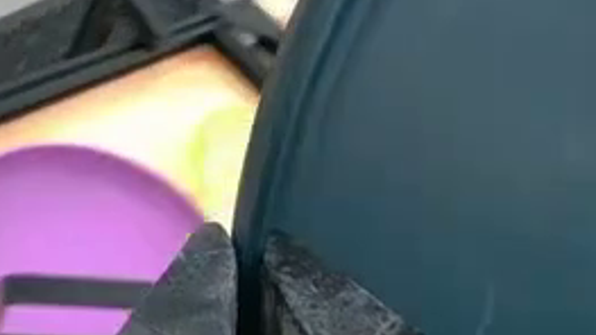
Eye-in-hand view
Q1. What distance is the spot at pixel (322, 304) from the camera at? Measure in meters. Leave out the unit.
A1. 0.080

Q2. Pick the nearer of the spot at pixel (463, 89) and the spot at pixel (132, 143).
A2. spot at pixel (463, 89)

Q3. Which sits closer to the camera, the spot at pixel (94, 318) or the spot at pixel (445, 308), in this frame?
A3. spot at pixel (445, 308)

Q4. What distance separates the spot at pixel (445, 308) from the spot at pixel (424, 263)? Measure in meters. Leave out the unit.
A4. 0.011

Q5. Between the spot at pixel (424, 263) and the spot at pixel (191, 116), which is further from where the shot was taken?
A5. spot at pixel (191, 116)

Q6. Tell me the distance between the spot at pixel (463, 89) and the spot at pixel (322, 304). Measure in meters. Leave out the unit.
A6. 0.067

